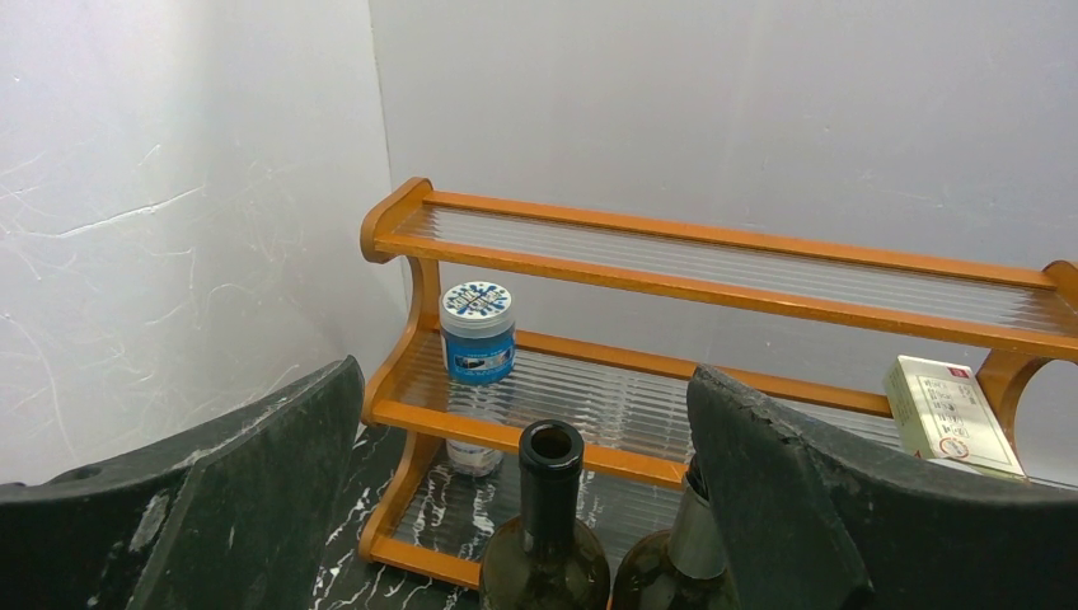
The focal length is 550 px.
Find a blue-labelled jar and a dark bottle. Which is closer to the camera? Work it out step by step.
Blue-labelled jar: pixel (477, 301), depth ≈ 46.1 cm
Dark bottle: pixel (544, 571), depth ≈ 27.7 cm
Comparison: 27.7 < 46.1
Closer: dark bottle
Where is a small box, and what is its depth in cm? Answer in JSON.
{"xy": [945, 418], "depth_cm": 40.0}
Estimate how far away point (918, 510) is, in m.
0.062
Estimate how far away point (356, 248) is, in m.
0.623
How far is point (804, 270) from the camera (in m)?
0.388
